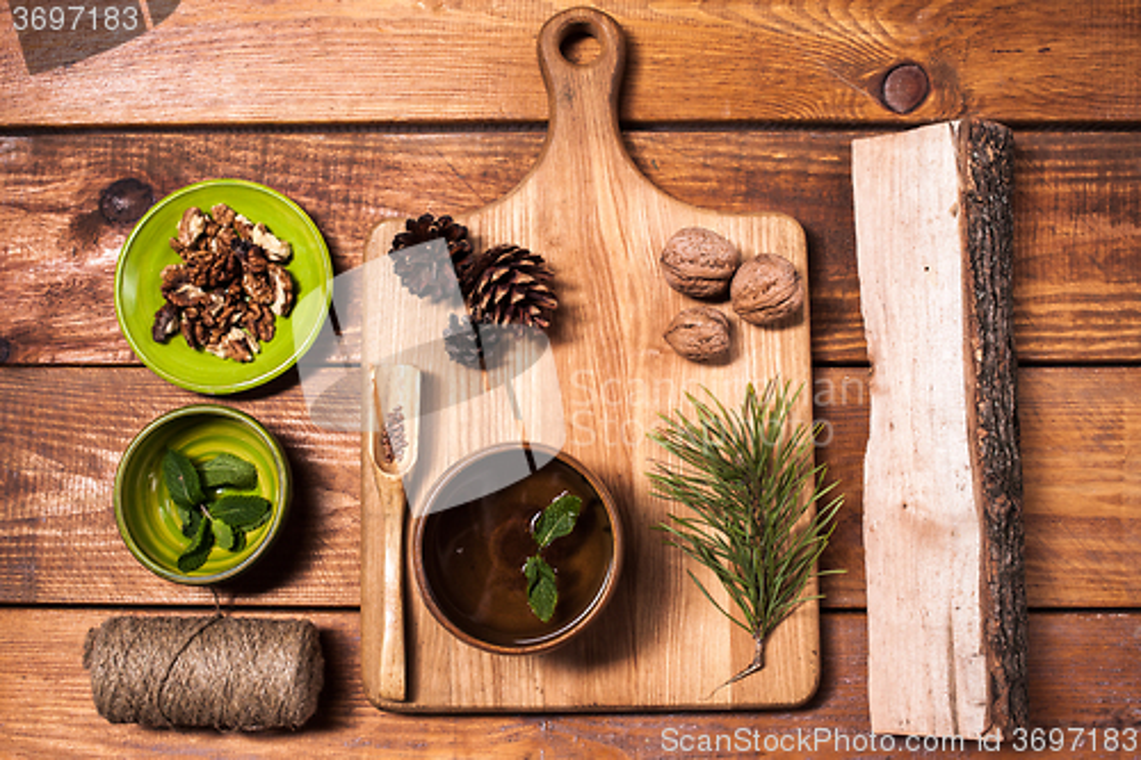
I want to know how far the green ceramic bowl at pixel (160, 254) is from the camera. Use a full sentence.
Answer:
From where the picture was taken, the green ceramic bowl at pixel (160, 254) is about 48.7 cm away.
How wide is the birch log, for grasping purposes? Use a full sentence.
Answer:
A gripper closing on the birch log needs an opening of about 7.3 cm.
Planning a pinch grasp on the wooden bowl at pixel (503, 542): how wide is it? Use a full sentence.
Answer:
The true width of the wooden bowl at pixel (503, 542) is 10.1 cm.
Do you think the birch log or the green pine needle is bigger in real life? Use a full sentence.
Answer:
Between the birch log and the green pine needle, the physically larger object is the birch log.
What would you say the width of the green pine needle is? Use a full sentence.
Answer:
The true width of the green pine needle is 9.0 cm.
